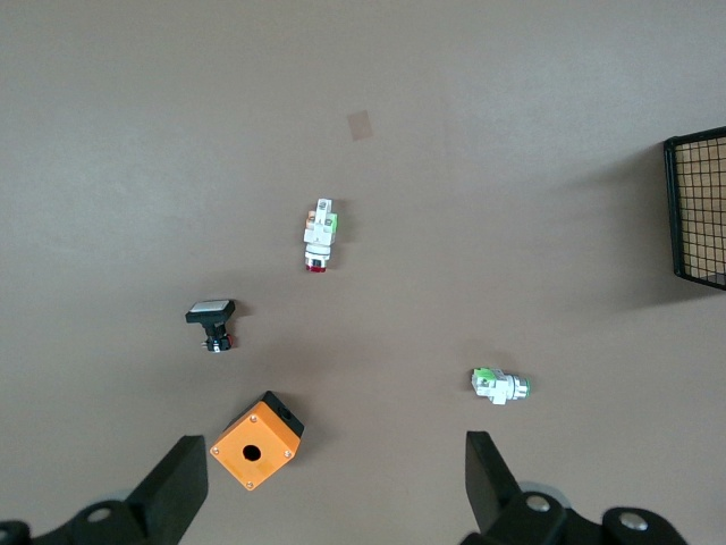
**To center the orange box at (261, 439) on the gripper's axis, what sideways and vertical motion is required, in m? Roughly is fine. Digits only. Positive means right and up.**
[-0.11, -0.16]

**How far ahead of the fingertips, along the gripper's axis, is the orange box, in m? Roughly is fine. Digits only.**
0.33

